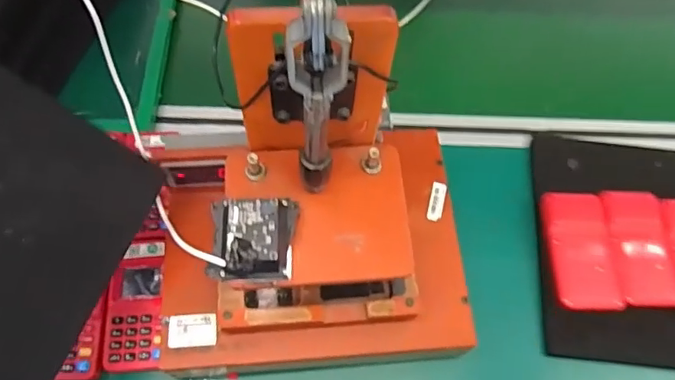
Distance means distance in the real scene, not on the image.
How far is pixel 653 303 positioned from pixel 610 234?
0.253 ft

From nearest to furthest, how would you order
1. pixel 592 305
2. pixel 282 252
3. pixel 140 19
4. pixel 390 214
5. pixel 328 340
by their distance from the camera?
pixel 282 252
pixel 390 214
pixel 328 340
pixel 592 305
pixel 140 19

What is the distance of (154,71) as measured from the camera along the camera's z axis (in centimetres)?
62.2

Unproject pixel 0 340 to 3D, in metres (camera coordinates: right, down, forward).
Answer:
(-0.223, 0.099, 0.349)

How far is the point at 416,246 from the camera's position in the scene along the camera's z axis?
0.491 metres

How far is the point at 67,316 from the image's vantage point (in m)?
0.381

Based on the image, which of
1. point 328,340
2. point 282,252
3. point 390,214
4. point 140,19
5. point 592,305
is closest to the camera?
point 282,252

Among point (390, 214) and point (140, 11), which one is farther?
point (140, 11)

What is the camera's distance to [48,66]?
58.9cm

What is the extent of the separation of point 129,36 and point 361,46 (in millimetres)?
419

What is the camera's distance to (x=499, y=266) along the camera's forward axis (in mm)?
549

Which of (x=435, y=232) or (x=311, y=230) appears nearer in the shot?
(x=311, y=230)

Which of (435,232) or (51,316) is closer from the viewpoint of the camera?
(51,316)

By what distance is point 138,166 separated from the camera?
40.9 centimetres

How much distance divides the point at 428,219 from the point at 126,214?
0.878ft

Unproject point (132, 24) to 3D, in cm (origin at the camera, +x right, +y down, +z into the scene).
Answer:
(-24.8, -19.9, 63.7)

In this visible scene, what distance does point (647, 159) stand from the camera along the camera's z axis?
60.7 cm

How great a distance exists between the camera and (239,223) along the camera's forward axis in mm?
362

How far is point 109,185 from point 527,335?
406 millimetres

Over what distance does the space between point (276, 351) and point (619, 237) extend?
1.212ft

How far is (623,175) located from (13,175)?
604 mm

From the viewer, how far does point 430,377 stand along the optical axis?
0.503 metres

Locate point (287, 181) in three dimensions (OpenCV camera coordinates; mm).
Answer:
(-38, -7, 404)
